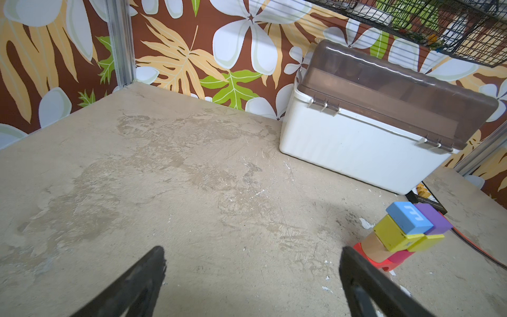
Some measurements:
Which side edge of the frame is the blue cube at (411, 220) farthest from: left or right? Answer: left
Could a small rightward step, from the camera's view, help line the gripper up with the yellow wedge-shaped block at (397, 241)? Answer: yes
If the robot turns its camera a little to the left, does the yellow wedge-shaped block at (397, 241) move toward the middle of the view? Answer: no
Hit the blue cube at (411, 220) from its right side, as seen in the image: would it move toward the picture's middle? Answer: yes
